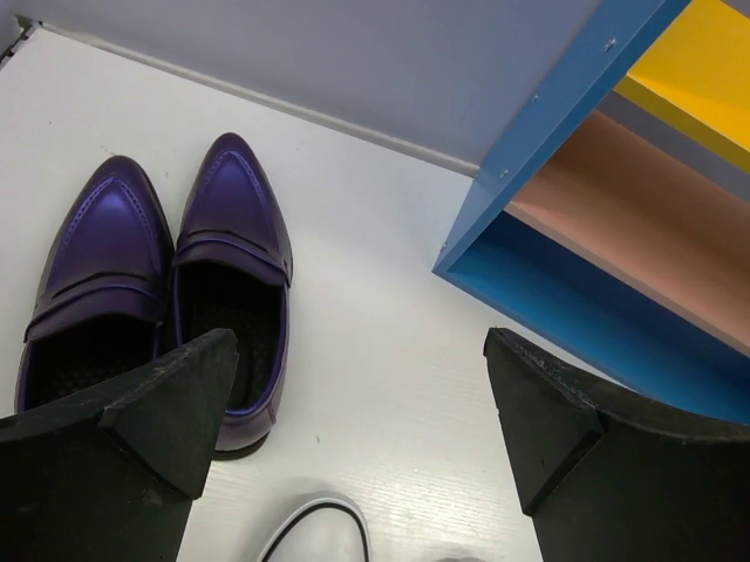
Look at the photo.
If you push the purple shoe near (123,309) sideways from its right side, as seen from the camera, does it move away from the gripper or toward the gripper?
A) toward the gripper
B) away from the gripper
Answer: B
If the wrist camera were remounted upside down, on which side of the purple shoe would the gripper show up in its photos, right or left?
A) left
B) right
Answer: A
